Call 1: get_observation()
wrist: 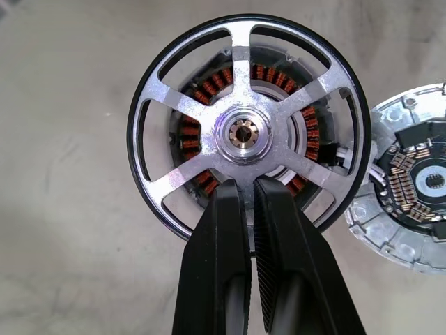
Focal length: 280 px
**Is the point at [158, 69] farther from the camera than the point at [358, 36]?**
no

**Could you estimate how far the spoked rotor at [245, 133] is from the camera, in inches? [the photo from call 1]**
3.7

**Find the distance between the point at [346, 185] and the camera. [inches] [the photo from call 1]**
3.9

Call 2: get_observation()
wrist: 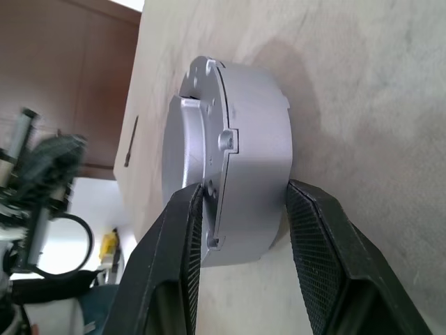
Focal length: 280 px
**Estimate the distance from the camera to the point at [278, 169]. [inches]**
3.7

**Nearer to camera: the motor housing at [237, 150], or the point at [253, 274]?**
motor housing at [237, 150]

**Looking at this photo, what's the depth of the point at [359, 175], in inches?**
3.6

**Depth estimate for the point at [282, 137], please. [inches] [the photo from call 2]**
3.8

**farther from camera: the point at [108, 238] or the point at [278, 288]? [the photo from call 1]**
point at [108, 238]

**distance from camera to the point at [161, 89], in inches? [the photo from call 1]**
3.8

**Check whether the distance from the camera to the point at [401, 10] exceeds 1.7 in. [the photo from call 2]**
yes

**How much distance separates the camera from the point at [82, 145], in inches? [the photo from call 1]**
5.5

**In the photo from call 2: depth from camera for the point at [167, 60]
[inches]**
13.2

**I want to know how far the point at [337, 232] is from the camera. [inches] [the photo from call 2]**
2.6

